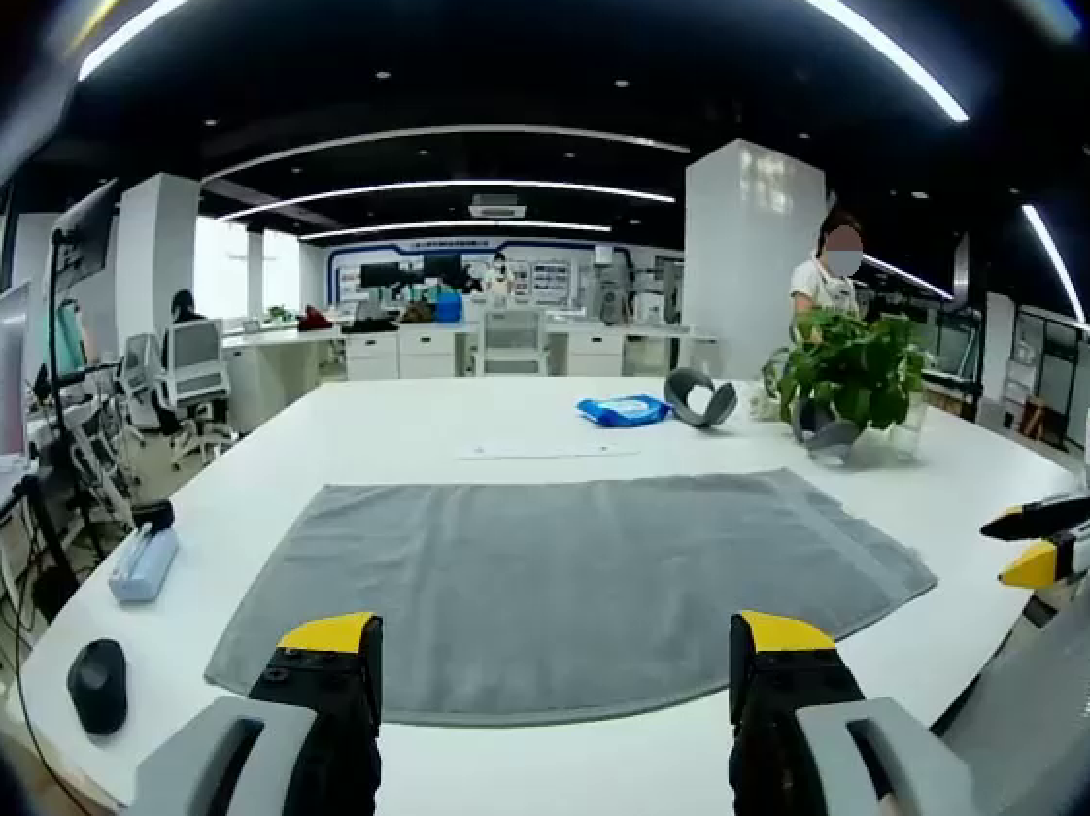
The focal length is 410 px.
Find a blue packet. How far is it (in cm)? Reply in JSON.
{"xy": [628, 410], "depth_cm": 82.2}
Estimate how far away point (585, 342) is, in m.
2.942
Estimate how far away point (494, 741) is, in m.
0.194
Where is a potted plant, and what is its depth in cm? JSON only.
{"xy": [848, 368], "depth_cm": 66.6}
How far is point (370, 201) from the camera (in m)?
5.089
